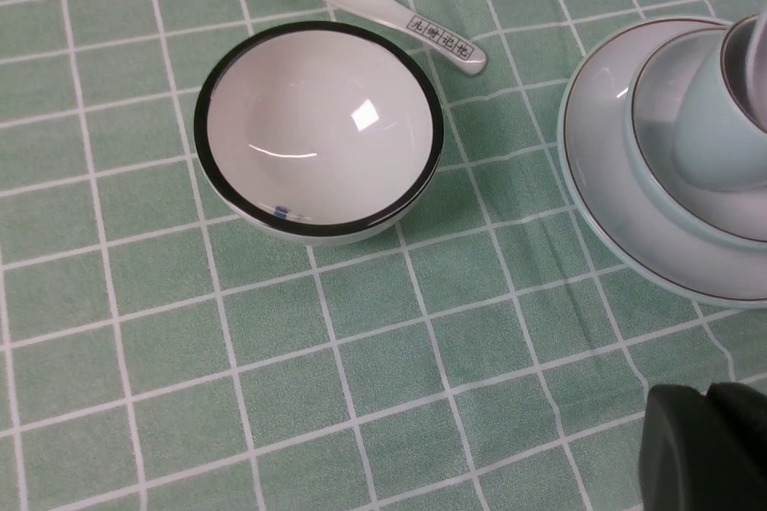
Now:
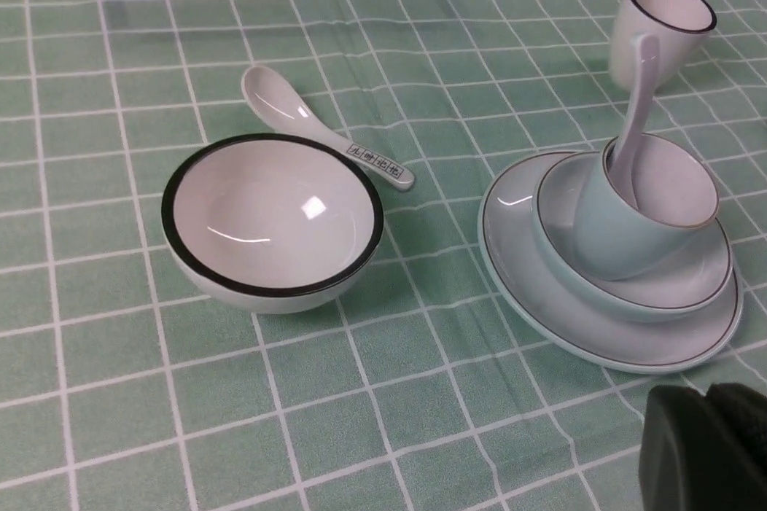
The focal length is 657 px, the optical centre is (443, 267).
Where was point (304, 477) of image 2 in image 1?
[358, 413]
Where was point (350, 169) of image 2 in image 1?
[406, 67]
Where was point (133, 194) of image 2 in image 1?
[172, 90]
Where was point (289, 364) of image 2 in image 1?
[343, 290]
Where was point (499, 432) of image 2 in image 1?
[566, 369]
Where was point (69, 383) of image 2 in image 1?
[120, 311]
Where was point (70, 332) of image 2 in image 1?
[117, 255]
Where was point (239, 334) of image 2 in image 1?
[290, 256]
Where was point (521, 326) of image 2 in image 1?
[600, 248]
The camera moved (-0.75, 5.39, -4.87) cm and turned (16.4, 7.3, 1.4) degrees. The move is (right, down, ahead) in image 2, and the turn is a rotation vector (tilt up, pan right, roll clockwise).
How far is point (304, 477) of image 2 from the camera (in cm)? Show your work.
Same point in image 1: (358, 413)
Lens distortion: small
Without the rotation = (358, 413) rotated by (-16.4, -7.3, -1.4) degrees = (262, 641)
Shift in y = 641 - 477 = 164 px
Pixels from centre = 641 - 267 = 374 px
Depth = (focal length * move down - pixels from centre * move ahead) / shift = (657 * 5.39 - 374 * (-4.87)) / 164 = (3541.23 - (-1821.38)) / 164 = 5362.61 / 164 = 32.7 cm
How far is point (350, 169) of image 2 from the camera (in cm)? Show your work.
Same point in image 1: (406, 67)
Lens distortion: small
Without the rotation = (406, 67) rotated by (-16.4, -7.3, -1.4) degrees = (321, 262)
Shift in y = 262 - 169 = 93 px
Pixels from centre = 262 - 267 = -5 px
Depth = (focal length * move down - pixels from centre * move ahead) / shift = (657 * 5.39 - (-5) * (-4.87)) / 93 = (3541.23 - 24.35) / 93 = 3516.88 / 93 = 37.8 cm
